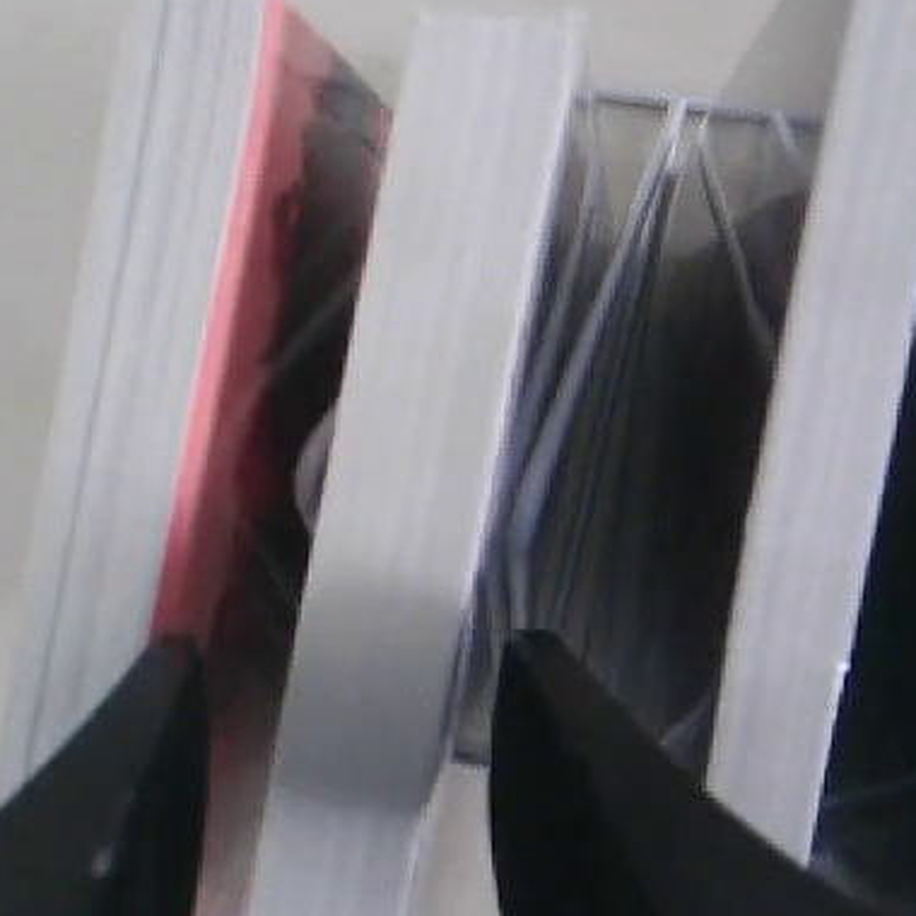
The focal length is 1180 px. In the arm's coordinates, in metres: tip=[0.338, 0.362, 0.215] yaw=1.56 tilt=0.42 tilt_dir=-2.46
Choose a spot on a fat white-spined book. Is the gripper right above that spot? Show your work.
Fat white-spined book: at (408, 362)
Where the gripper would land: (362, 714)
Offset right in the image: about 0.004 m
Offset up in the image: about 0.037 m
Image right, in the arm's axes = (cos(yaw), sin(yaw)) = (cos(1.56), sin(1.56)) = (0.011, 1.000)
Image up, in the arm's axes = (-sin(yaw), cos(yaw)) = (-1.000, 0.011)
Move = offset right * image right + offset up * image up = 0.004 * (0.011, 1.000) + 0.037 * (-1.000, 0.011) = (-0.037, 0.004) m
Target = tip + move = (0.338, 0.362) + (-0.037, 0.004) = (0.301, 0.366) m
Distance to move = sqrt((-0.037)^2 + 0.004^2) = 0.037 m
Lined up (within 0.02 m)? 0.037 >= 0.02, so no
